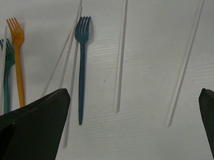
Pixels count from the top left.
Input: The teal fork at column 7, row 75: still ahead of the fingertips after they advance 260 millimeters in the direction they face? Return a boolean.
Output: False
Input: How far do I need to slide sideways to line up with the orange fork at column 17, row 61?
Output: Close to 19.8 centimeters left.
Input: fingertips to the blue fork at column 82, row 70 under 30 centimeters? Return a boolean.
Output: True
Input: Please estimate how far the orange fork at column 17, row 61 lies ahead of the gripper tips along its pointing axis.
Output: It's 16.1 centimeters.
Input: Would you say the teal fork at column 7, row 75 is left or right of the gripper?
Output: Easy: left.
